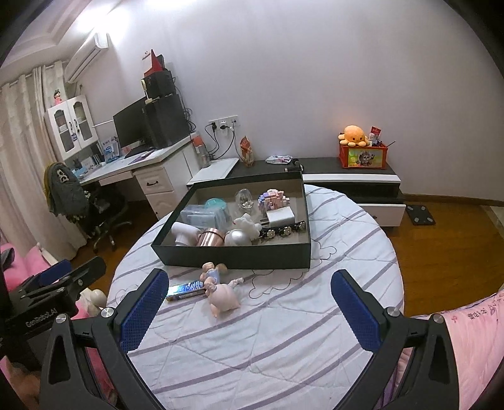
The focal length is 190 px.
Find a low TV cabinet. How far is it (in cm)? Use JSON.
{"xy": [350, 179], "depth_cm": 103.5}
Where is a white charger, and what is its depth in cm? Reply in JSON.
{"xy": [280, 216], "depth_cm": 36.4}
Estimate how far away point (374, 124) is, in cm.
107.5
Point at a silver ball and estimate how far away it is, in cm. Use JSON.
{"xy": [237, 237], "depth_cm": 31.7}
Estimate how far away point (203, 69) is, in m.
1.126
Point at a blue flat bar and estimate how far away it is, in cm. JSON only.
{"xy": [186, 289], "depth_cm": 28.5}
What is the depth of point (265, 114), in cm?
126.8
